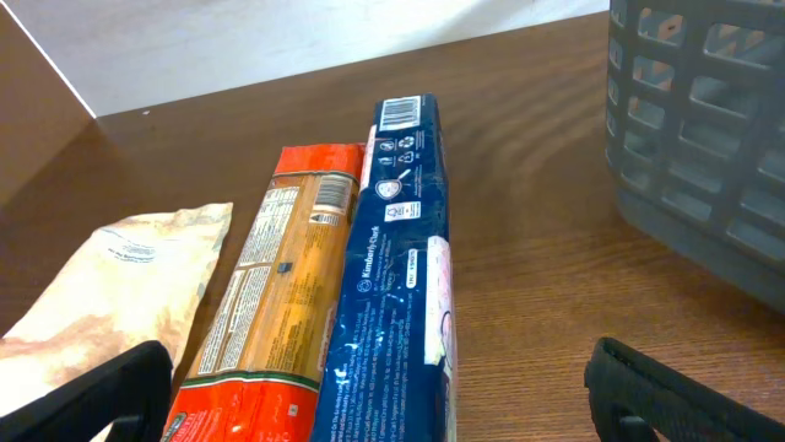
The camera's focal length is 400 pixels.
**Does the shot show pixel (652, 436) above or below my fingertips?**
Pixel (652, 436) appears below the fingertips in the shot.

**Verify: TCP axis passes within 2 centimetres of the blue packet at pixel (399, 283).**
no

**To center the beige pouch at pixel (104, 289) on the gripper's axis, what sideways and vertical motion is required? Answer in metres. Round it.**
To line the gripper up with the beige pouch at pixel (104, 289) in its own frame, it should move 0.23 metres to the left and 0.12 metres down.

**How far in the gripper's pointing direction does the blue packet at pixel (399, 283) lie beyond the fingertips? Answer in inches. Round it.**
Still 4 inches.

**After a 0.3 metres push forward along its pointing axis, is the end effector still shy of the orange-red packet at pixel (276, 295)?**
no

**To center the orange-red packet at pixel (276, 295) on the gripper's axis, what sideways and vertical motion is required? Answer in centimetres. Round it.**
Move 8 centimetres to the left and 9 centimetres down.

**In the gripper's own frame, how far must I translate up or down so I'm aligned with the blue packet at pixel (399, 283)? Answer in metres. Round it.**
The up/down move of the end effector in its own frame that lines it up with the blue packet at pixel (399, 283) is 0.04 metres down.

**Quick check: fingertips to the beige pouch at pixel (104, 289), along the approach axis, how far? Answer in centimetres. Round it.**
19 centimetres more.

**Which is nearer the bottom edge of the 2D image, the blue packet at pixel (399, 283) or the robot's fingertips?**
The robot's fingertips are nearer the bottom of the 2D image than the blue packet at pixel (399, 283).

